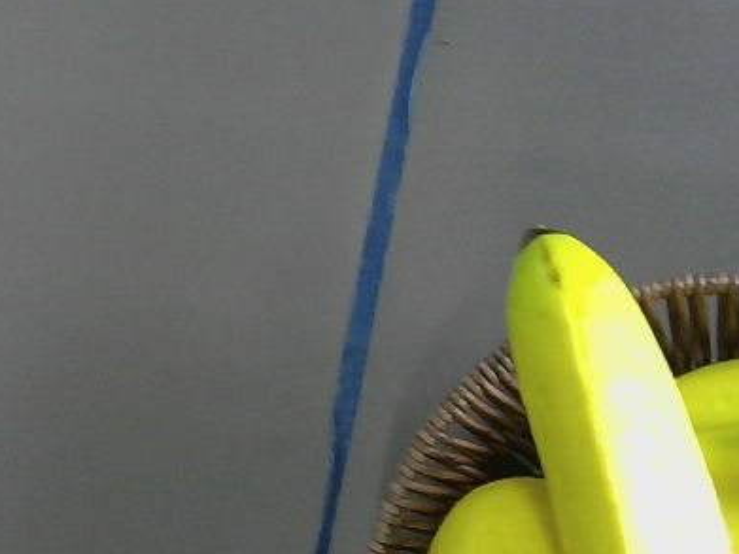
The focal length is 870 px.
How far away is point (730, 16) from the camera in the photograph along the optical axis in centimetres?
32.9

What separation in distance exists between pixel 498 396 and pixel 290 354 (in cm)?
9.8

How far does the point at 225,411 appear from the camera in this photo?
0.359 m

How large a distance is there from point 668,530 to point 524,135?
169 mm

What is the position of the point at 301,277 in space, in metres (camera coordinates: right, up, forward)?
(-0.028, 0.000, 0.357)

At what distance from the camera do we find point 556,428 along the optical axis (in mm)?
238

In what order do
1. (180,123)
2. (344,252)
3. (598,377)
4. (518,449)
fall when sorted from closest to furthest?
(598,377) → (518,449) → (344,252) → (180,123)

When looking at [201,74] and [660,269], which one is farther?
[201,74]

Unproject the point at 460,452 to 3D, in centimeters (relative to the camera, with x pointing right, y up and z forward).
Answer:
(3.0, -5.9, 30.1)

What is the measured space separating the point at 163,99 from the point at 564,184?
0.581 feet

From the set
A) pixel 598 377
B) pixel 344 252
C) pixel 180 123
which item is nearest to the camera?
pixel 598 377

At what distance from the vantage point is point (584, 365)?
0.768ft

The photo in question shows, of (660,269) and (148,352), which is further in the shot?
(148,352)

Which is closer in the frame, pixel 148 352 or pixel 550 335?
pixel 550 335

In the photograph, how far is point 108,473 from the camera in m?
0.368

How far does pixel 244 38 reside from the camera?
1.233 ft

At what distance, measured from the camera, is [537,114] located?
34.2 cm

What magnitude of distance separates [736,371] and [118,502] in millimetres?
244

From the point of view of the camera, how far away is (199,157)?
374mm

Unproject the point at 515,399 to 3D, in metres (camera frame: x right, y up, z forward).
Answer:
(0.048, -0.041, 0.295)

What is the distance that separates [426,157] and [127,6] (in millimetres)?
160

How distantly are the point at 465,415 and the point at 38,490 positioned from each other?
198 mm

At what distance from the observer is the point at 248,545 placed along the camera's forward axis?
0.350m
